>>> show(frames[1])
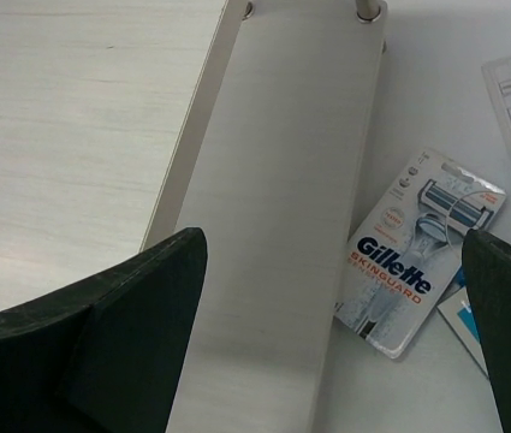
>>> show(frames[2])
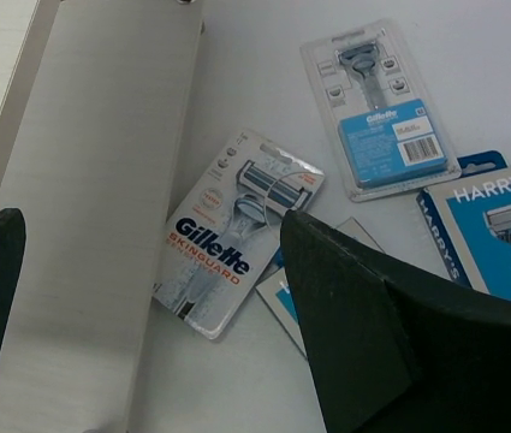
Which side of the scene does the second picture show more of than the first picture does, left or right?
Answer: right
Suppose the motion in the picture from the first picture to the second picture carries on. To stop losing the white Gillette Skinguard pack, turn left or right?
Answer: left
